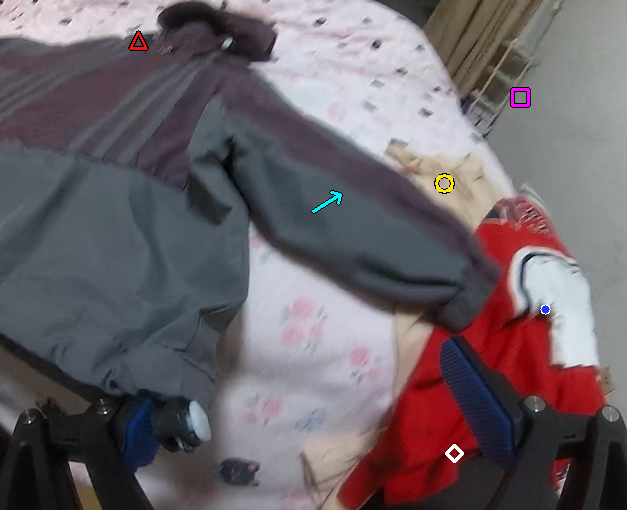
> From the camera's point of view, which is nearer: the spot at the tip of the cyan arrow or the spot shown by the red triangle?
Of the spot shown by the red triangle and the spot at the tip of the cyan arrow, the one nearer the lens is the spot at the tip of the cyan arrow.
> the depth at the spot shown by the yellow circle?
The spot shown by the yellow circle appears at a camera distance of 311mm.
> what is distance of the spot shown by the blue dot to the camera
The estimated depth of the spot shown by the blue dot from the camera is 196mm.
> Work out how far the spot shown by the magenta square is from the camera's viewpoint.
The spot shown by the magenta square has a depth from the camera of 1440mm.
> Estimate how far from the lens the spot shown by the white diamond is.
The z-distance from the camera to the spot shown by the white diamond is 152mm.
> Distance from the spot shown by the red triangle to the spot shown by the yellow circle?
The estimated distance from the spot shown by the red triangle to the spot shown by the yellow circle is 430mm.
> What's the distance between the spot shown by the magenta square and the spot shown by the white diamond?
Straight-line distance, the spot shown by the magenta square to the spot shown by the white diamond: 2093mm.
